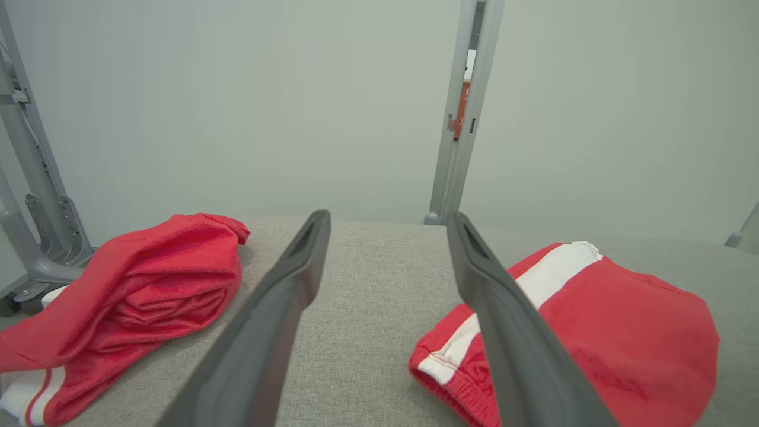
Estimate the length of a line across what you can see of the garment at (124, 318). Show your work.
True size: about 8.2 cm
Opposite edges: (87, 265), (148, 352)
Size in pixels = sqrt((148 - 87)^2 + (352 - 265)^2) = 106 px
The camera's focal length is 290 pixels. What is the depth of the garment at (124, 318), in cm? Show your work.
Depth = focal length * true size / size in pixels = 290 * 8.2 / 106 = 22.4 cm
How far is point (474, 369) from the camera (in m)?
0.189
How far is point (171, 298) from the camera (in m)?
0.221
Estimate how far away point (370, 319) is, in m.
0.273
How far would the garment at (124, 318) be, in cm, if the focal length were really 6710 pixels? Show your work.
Depth = focal length * true size / size in pixels = 6710 * 8.2 / 106 = 519.1 cm
